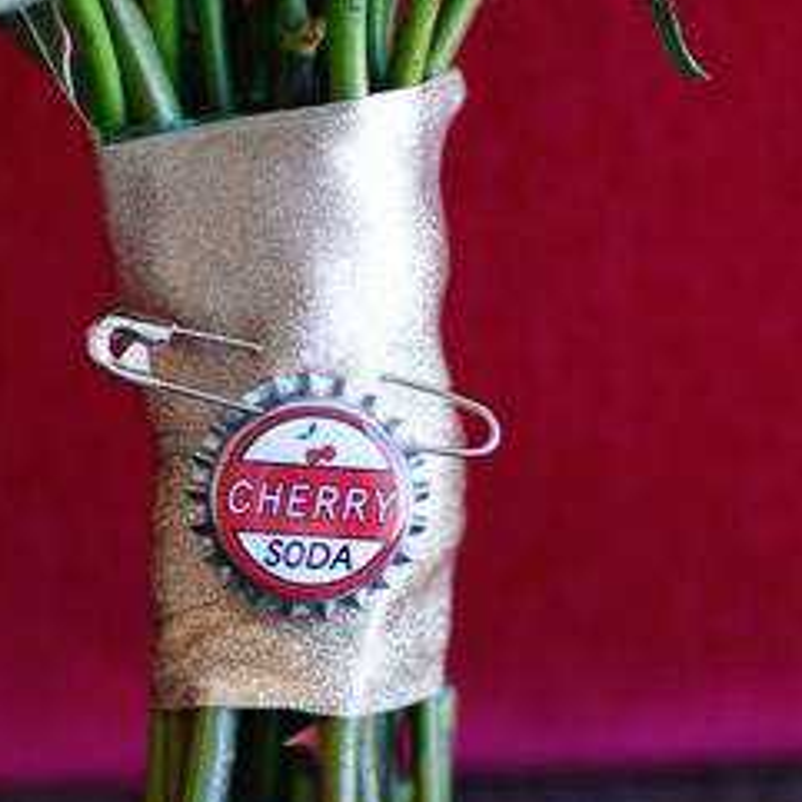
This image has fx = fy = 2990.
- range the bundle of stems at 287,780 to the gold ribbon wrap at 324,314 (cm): 8
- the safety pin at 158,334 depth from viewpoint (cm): 41
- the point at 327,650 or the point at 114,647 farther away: point at 114,647
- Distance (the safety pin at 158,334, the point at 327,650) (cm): 5
